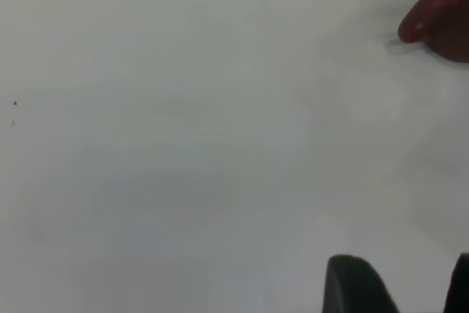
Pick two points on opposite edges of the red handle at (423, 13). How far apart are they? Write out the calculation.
True size ≈ 2.5 cm
Edges: (414, 5), (434, 22)
Size in pixels = √((434 - 414)² + (22 - 5)²) = 26 px
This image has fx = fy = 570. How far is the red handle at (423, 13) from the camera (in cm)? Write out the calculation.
Depth = focal length × true size / size in pixels = 570 × 2.5 / 26 = 54.8 cm
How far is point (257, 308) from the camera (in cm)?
47.2
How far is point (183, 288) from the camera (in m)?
0.478
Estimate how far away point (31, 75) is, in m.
0.565
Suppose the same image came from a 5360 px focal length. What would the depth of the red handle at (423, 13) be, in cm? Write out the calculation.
Depth = focal length × true size / size in pixels = 5360 × 2.5 / 26 = 515.4 cm
